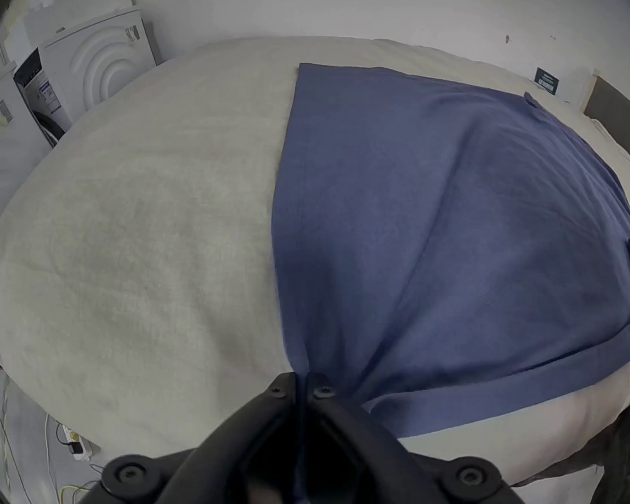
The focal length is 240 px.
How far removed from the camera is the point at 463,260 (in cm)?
13.9

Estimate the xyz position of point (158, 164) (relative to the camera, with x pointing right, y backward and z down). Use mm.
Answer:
(-152, -199, -89)

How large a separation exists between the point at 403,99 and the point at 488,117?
0.428 feet

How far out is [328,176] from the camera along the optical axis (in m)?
0.18

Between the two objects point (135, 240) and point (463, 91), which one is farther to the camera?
point (463, 91)

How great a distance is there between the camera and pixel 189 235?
0.15 m

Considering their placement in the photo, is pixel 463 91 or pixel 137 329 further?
pixel 463 91

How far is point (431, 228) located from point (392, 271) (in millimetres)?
46

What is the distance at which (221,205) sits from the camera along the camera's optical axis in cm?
16.5

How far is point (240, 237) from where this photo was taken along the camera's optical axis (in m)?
0.15

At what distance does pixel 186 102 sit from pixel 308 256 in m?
0.33

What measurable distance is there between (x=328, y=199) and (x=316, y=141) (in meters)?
0.07

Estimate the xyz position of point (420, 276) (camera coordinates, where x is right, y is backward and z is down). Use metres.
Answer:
(0.062, -0.134, 0.014)

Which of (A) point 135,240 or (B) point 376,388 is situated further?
(A) point 135,240

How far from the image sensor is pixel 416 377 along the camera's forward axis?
111mm

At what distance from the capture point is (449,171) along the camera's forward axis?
183 mm

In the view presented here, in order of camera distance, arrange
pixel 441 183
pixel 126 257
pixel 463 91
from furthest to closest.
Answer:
pixel 463 91 > pixel 441 183 > pixel 126 257

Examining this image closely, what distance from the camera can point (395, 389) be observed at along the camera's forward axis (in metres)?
0.11

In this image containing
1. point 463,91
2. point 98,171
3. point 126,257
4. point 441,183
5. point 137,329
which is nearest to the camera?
point 137,329

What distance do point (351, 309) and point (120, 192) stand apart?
23.2cm

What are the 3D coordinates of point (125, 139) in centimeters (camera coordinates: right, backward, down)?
(-25.6, -24.6, -16.1)

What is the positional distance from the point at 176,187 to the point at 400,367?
20.8 cm

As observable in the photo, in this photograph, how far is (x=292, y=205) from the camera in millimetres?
161
